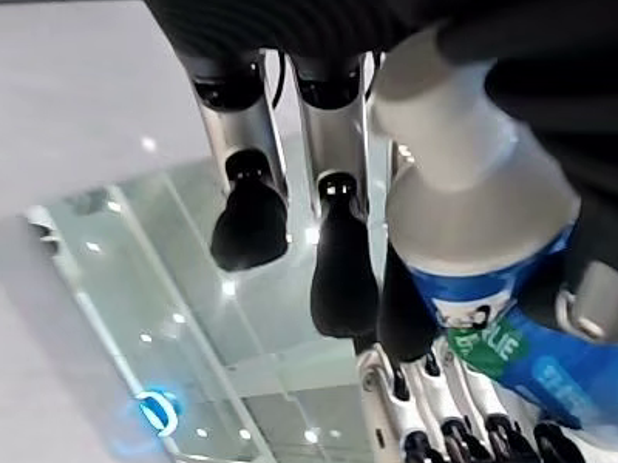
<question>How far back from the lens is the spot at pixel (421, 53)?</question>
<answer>3.2 inches</answer>
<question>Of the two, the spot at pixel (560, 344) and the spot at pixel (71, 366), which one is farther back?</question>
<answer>the spot at pixel (71, 366)</answer>
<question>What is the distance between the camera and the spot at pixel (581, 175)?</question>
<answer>2.6 inches</answer>
